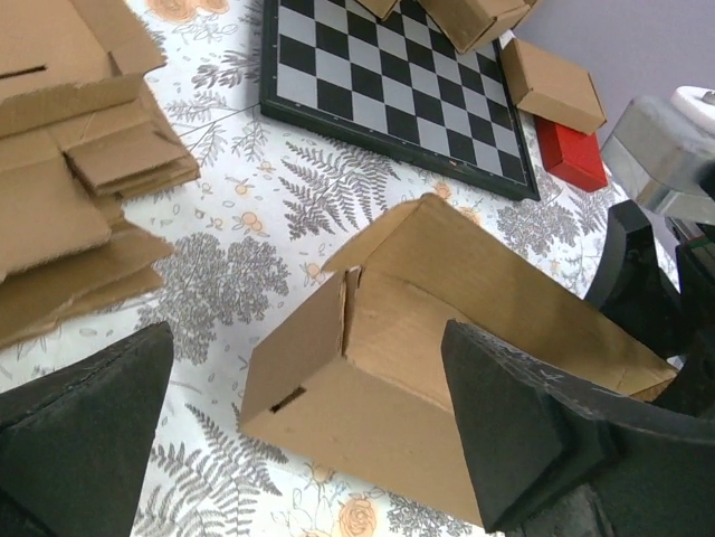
> Any idea how far the spot at (x=499, y=332) is from the spot at (x=320, y=103) (centimetres)?
~25 centimetres
> Judging from the image, how far is the spot at (x=25, y=122) from the spot at (x=431, y=200) (centimetres)?
~22 centimetres
> What's the depth to the spot at (x=25, y=122) (centimetres)?
~25 centimetres
